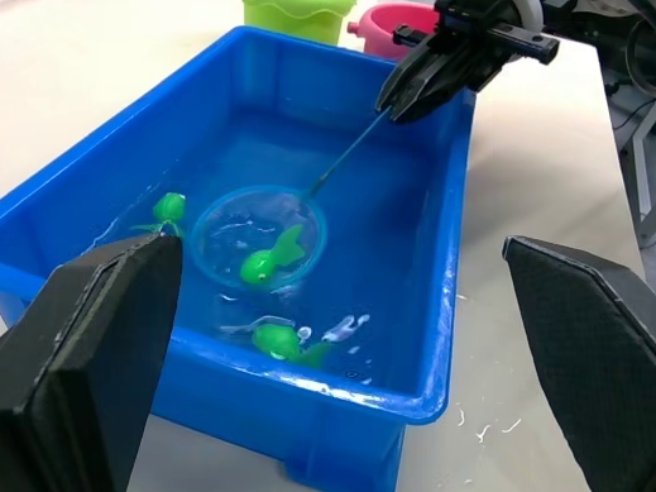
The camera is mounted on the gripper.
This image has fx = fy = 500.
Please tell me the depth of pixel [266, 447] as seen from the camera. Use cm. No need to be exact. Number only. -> 20
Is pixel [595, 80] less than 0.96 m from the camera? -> Yes
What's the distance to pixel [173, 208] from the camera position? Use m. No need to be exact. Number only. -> 0.27
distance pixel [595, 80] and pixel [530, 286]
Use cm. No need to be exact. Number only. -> 58
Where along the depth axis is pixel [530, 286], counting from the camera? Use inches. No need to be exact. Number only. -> 4
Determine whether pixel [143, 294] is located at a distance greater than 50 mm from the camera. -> Yes
